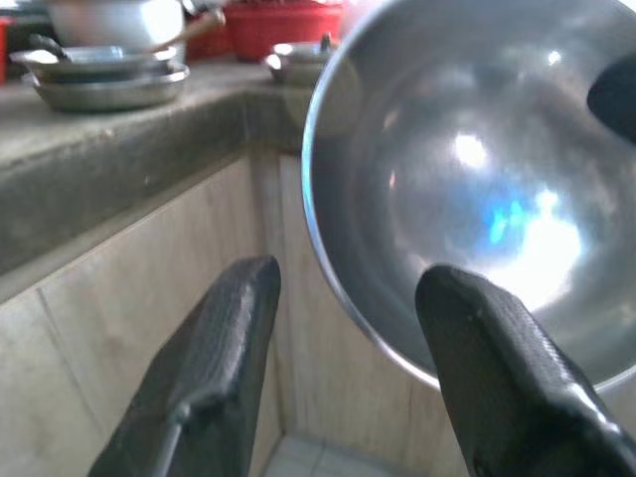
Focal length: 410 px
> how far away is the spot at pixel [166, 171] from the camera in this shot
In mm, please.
452 mm
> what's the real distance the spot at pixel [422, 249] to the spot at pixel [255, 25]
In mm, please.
802 mm
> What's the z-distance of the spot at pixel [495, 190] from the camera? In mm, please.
165 mm
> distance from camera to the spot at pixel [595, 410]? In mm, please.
58 mm
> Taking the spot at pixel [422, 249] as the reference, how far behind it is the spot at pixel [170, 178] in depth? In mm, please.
301 mm
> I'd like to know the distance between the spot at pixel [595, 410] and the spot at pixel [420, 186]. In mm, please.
115 mm
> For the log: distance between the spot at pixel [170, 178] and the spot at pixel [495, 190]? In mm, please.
386 mm
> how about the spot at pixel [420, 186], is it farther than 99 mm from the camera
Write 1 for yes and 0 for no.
1
